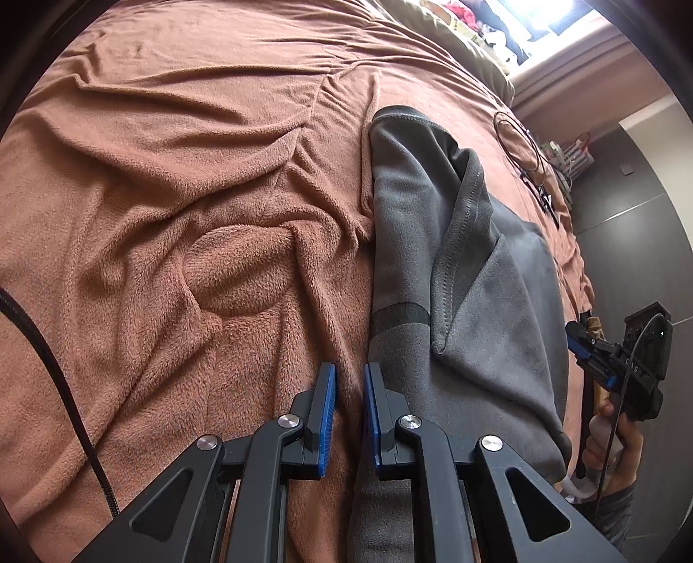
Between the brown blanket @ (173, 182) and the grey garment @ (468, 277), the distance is 175 mm.
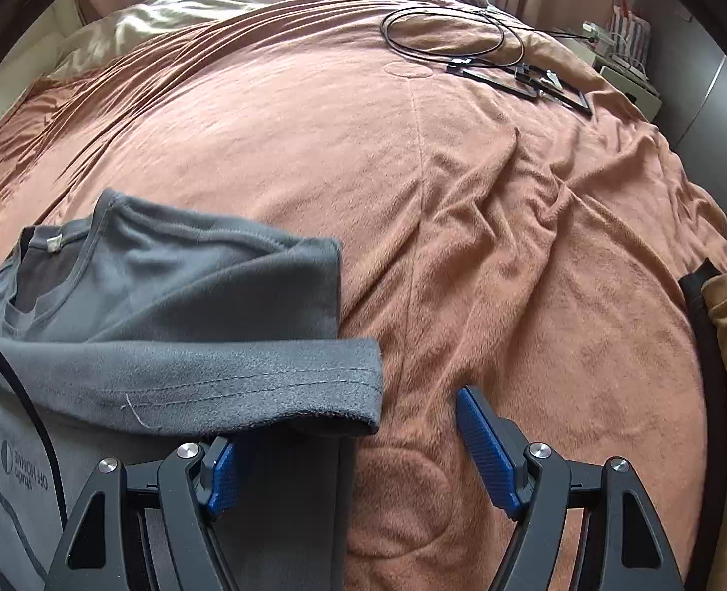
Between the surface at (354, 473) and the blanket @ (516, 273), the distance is 120 mm.
